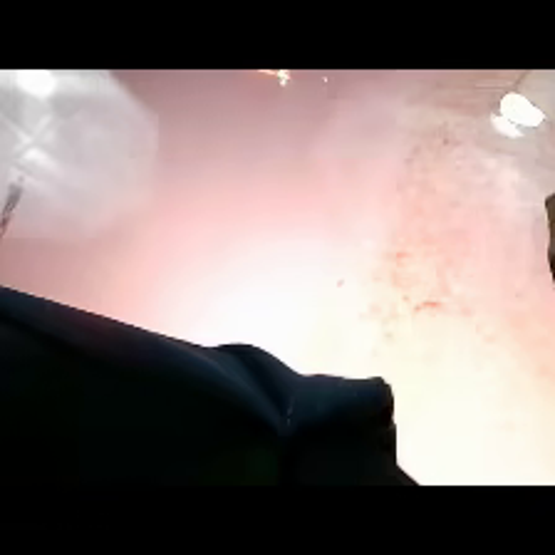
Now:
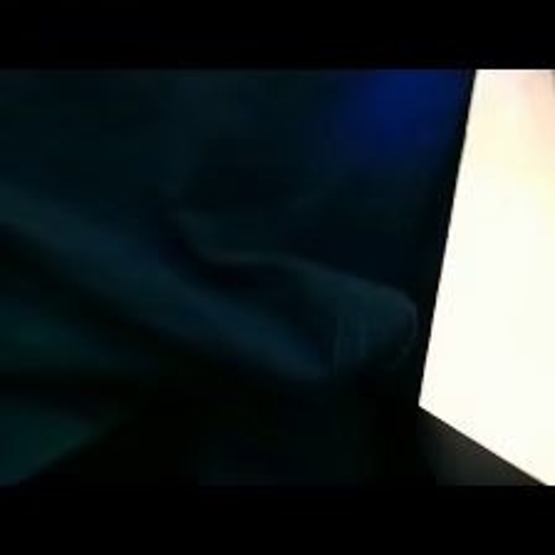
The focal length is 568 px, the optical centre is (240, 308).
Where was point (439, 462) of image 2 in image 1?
on the gripper
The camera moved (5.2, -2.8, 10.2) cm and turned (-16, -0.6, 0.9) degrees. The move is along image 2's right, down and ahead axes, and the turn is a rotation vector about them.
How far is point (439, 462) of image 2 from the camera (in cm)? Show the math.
Same point in image 1: it moves with the camera, so can't triangulate
Depth ≈ 11.3 cm
